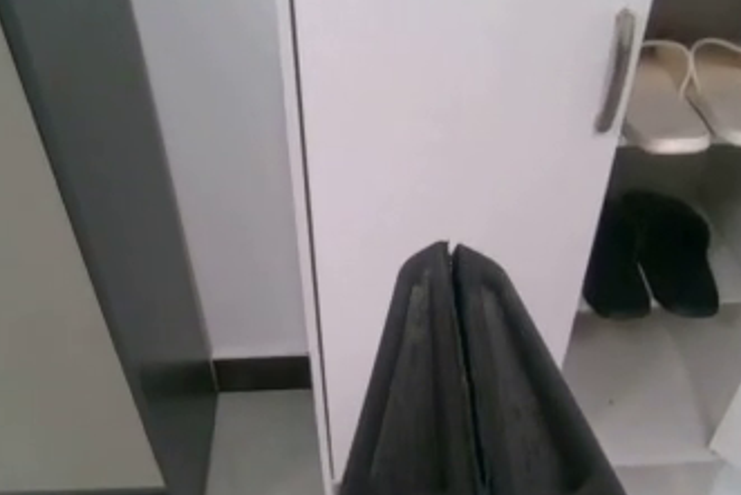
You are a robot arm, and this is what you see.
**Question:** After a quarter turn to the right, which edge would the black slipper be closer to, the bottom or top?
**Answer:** bottom

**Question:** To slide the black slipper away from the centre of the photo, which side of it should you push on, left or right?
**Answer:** left

